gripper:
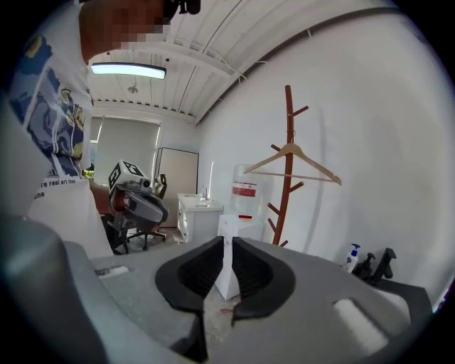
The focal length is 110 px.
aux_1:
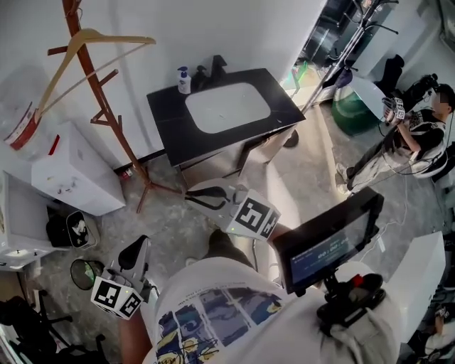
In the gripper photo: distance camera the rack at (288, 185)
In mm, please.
Maybe 453 mm.
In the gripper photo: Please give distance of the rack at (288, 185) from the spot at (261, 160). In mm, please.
approx 574 mm
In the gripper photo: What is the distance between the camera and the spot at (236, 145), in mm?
Depth: 1353 mm.
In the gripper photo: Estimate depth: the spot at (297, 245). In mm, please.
604 mm or so.
